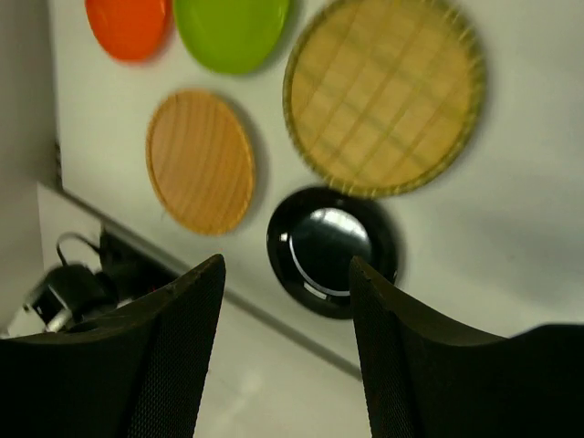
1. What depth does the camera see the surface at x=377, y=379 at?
About 0.092 m.
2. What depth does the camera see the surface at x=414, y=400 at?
About 0.063 m.
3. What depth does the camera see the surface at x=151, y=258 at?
About 0.546 m.
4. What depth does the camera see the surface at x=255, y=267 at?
About 0.454 m.
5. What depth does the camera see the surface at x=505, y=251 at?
About 0.305 m.
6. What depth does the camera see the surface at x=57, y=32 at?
About 0.534 m.
